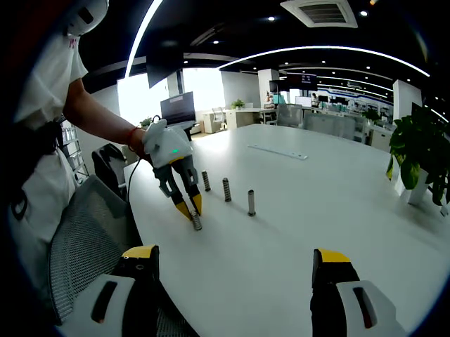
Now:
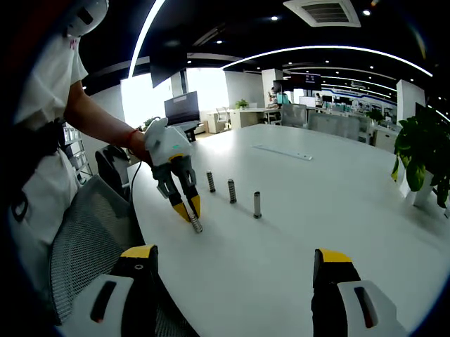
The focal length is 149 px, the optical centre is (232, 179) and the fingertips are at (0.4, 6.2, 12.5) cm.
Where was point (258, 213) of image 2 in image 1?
[252, 211]
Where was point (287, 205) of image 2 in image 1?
[283, 203]
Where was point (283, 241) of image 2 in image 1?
[278, 239]
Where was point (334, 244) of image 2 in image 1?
[331, 244]
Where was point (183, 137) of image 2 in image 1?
[182, 139]
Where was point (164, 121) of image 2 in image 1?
[163, 122]
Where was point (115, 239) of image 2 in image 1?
[113, 239]
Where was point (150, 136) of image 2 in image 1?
[149, 139]
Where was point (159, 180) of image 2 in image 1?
[161, 180]
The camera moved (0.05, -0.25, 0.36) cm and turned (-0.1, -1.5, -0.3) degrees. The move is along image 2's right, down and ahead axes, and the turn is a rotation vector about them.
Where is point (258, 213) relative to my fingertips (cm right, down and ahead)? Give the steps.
Same point in image 1: (252, 211)
Lens distortion: small
Corrected for the turn = (252, 211) rotated by (0.1, 1.5, 0.3) degrees = (256, 211)
Parallax in x = 256 - 258 = -2 px, too small to triangulate
Depth by eye ≈ 29.1 cm
Right of the camera = (x - centre x) * depth / focal length = (258 - 232) * 29.1 / 149 = 5.1 cm
Down from the camera = (y - centre y) * depth / focal length = (213 - 179) * 29.1 / 149 = 6.6 cm
From the fingertips = (right, down, depth) - fingertips = (5.1, 6.6, 29.1) - (0.4, 6.2, 12.5) = (4.7, 0.4, 16.6) cm
If I closed now, would that point be between the fingertips? no
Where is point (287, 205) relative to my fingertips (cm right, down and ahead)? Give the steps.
Same point in image 1: (283, 203)
Lens distortion: small
Corrected for the turn = (283, 203) rotated by (0.1, 1.5, 0.3) degrees = (287, 203)
Parallax in y = 203 - 205 = -2 px, too small to triangulate
Depth by eye ≈ 31.5 cm
Right of the camera ≈ 12.5 cm
Down from the camera ≈ 5.8 cm
From the fingertips = (right, down, depth) - fingertips = (12.5, 5.8, 31.5) - (0.4, 6.2, 12.5) = (12.1, -0.4, 19.0) cm
If I closed now, would that point be between the fingertips? no
